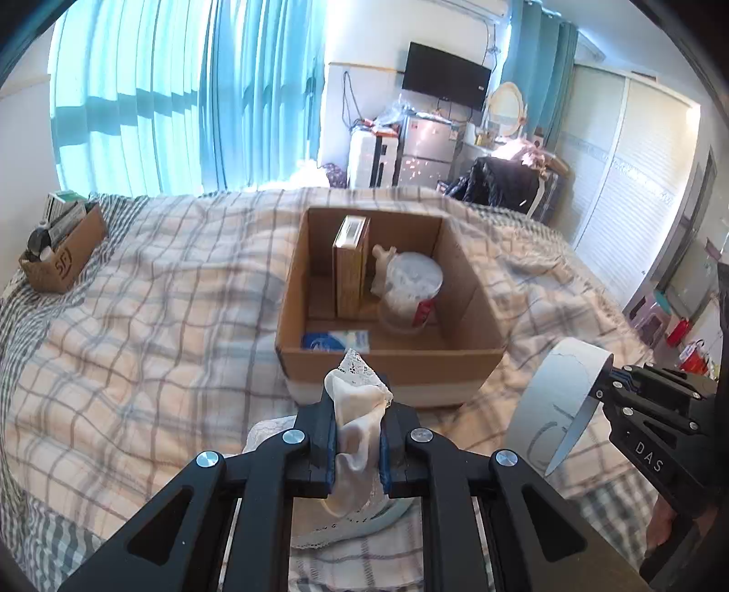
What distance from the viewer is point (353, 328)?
34.7cm

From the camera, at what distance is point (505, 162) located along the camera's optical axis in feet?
3.75

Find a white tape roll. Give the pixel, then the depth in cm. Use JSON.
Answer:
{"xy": [556, 401], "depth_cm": 9.8}

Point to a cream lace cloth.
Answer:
(358, 410)

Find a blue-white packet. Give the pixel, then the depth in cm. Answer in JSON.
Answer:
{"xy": [337, 340], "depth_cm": 30.3}

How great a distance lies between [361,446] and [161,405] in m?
0.26

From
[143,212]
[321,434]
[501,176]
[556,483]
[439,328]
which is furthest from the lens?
[501,176]

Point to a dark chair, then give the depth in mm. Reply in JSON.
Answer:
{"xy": [501, 182], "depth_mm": 1156}

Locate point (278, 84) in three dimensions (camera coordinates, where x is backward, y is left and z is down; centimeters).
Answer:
(-155.4, 57.4, -172.8)

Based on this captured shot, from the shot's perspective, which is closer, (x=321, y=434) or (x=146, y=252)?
(x=321, y=434)

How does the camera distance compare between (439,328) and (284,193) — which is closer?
(439,328)

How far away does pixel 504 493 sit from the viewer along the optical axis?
0.05 metres

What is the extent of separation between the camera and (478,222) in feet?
1.80

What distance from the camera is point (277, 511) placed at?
4.7cm

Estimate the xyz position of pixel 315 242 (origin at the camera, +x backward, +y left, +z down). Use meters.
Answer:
(-0.373, 0.053, -0.095)

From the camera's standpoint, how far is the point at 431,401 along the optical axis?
251mm

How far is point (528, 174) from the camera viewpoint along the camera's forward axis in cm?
112.1

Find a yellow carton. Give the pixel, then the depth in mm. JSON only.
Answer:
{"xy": [350, 269], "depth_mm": 302}

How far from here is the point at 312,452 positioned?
0.237 feet

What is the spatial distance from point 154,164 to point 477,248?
154.4cm

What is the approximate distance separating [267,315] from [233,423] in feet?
0.50

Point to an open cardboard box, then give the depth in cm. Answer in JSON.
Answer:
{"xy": [469, 296], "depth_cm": 28.1}

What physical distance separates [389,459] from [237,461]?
4.3 centimetres
